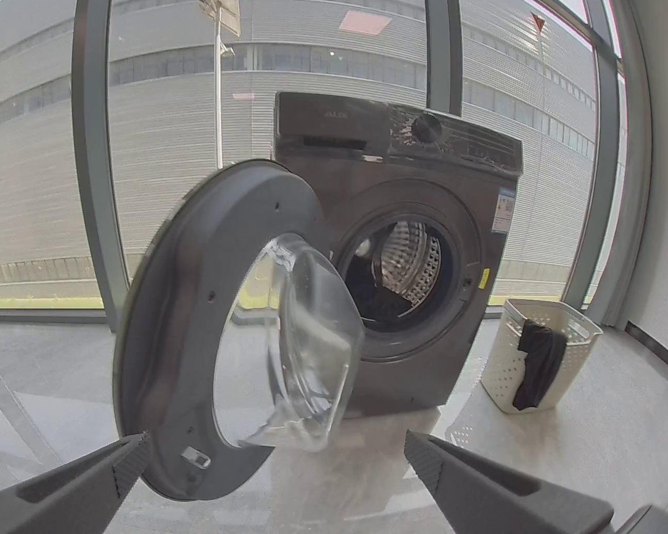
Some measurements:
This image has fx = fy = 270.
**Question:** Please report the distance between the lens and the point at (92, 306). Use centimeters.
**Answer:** Close to 106.1 centimeters.

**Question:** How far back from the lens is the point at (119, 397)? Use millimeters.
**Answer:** 131 millimeters, roughly.

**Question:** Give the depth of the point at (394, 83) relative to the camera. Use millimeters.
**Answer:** 1126 millimeters or so.

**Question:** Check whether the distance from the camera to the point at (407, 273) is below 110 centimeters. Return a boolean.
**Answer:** True

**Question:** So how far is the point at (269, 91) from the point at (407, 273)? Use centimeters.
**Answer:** The distance is about 92.3 centimeters.

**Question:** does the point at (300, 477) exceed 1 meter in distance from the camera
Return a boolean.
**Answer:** False

